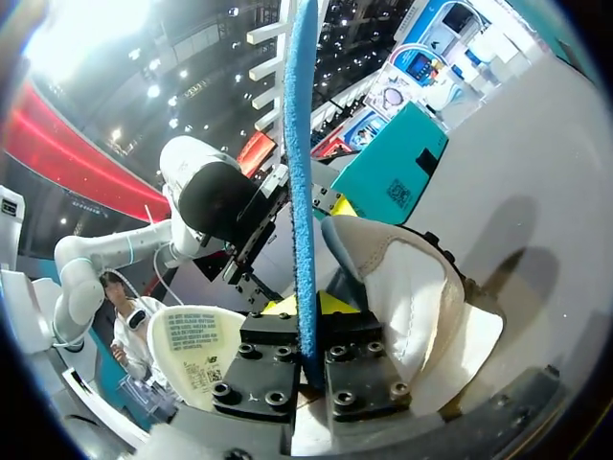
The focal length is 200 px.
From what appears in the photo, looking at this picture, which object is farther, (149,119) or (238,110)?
(238,110)

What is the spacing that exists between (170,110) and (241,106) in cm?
235.1

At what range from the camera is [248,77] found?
4740mm

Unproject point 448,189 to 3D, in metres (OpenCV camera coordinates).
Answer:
(0.211, -0.048, 0.258)

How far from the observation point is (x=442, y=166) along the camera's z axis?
0.339 meters

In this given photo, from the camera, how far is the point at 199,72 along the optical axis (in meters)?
3.590

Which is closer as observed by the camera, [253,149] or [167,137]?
[167,137]

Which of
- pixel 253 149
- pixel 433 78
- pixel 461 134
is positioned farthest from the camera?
pixel 253 149

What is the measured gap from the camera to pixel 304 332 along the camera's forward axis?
2.61 inches

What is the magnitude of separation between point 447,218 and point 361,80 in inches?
338.19

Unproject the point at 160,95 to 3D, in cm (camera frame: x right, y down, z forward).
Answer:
(-375.3, -312.5, 327.0)

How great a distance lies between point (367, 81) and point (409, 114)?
27.488ft

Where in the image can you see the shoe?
(412, 287)

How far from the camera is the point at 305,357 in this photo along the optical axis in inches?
2.62

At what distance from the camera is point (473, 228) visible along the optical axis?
154 millimetres

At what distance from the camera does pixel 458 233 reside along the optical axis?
0.175m

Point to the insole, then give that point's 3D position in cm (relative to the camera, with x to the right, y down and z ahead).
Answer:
(302, 163), at (-0.3, -2.0, 7.0)

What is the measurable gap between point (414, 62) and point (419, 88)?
87.7 centimetres

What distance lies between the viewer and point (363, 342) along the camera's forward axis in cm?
6.7
